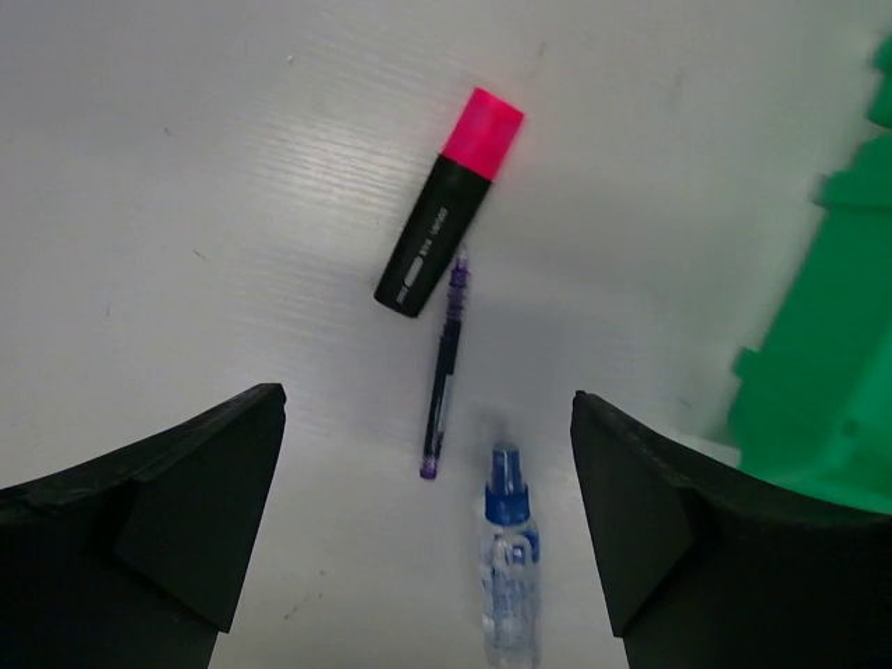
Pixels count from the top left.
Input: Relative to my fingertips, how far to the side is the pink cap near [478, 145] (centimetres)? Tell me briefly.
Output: Should be 2 centimeters right.
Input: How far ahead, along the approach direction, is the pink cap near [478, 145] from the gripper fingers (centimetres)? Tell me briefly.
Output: 13 centimeters more.
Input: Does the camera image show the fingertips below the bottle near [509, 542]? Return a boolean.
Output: False.
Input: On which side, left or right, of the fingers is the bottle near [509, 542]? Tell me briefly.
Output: Right.
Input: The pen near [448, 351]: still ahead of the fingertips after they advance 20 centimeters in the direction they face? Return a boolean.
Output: false
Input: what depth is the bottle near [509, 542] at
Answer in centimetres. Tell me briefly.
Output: 28 centimeters, roughly.
